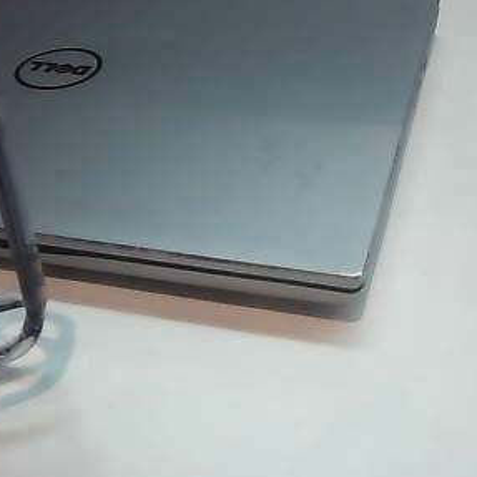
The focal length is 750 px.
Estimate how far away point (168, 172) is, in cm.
28.1
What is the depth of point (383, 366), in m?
0.231
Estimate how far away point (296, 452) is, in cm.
21.0
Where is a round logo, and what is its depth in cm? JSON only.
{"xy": [57, 68], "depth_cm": 34.9}
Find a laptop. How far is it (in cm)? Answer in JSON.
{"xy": [206, 122], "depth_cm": 30.6}
